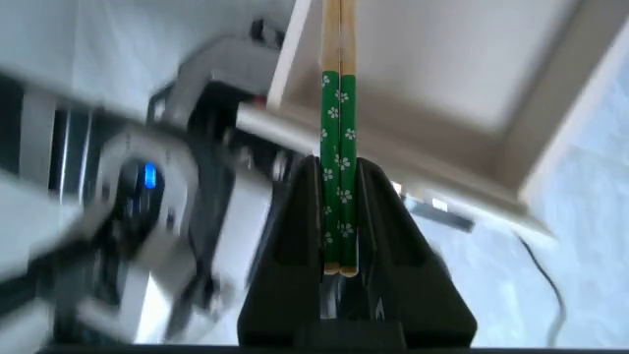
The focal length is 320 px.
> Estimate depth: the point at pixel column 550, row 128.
Approximately 0.392 meters.
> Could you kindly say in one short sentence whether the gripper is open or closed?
The gripper is closed on the object between its fingers.
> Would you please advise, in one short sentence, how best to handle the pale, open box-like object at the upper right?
Please grip it gently by one of its raised side walls and keep it level when lifting.
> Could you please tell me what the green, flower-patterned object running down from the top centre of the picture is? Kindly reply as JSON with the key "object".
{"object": "pair of chopsticks"}
